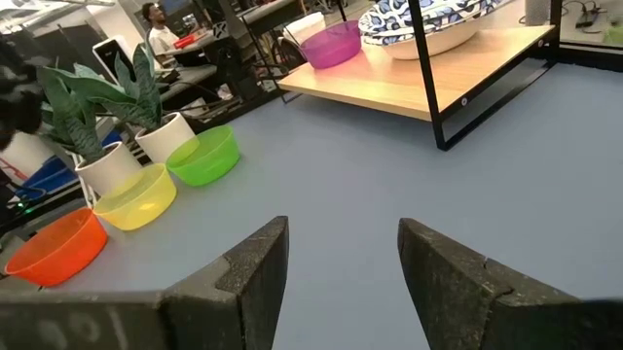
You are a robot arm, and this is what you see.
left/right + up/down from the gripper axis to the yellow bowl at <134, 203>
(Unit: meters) Left by 0.260 meters, down by 0.133 meters.
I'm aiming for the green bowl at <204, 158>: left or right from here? Left.
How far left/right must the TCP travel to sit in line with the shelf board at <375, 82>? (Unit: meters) Right by 0.072 meters.
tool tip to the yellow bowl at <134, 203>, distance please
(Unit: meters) 0.416 meters.
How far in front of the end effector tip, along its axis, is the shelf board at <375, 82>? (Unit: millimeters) 354 millimeters.
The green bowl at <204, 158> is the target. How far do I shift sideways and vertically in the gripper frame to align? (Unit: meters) Left by 0.172 meters, down by 0.083 meters.
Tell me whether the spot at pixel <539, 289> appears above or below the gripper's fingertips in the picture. Below.
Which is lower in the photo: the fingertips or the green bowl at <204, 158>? The fingertips.
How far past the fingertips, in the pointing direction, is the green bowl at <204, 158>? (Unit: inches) 13.5 inches.
